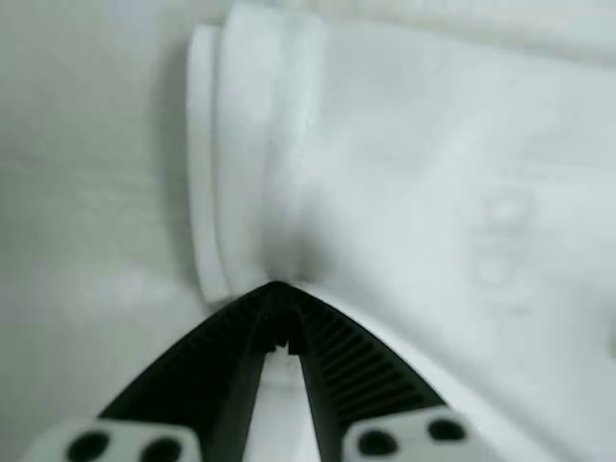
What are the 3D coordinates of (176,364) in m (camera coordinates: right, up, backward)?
(-0.031, -0.031, -0.102)

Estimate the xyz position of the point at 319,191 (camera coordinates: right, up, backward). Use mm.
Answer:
(4, 13, -143)

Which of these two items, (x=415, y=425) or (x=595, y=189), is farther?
(x=595, y=189)

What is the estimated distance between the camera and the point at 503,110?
15.0cm

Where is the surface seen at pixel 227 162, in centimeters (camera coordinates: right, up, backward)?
(-2.5, 2.2, -13.8)

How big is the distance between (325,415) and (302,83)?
3.75 inches

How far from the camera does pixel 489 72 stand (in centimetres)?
14.7

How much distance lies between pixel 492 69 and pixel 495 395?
122 millimetres

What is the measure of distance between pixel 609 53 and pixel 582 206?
5.2 cm

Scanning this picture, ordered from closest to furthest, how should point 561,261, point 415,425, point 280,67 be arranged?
point 415,425, point 280,67, point 561,261

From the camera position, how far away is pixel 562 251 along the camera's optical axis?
16.2cm

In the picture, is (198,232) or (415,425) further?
(198,232)

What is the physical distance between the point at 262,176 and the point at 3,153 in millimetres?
75

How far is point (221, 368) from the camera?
0.102 m

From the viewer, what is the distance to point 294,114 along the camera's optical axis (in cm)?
13.6

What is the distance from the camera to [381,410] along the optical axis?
9.0cm

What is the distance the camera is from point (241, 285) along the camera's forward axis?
15.1cm

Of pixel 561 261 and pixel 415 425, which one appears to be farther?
pixel 561 261

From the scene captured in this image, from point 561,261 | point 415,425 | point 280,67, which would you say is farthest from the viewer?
point 561,261

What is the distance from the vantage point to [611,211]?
15.7cm

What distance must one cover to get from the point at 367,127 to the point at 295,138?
25 millimetres

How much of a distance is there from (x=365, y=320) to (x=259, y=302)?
0.152 ft

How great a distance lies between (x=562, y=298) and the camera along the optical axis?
167mm
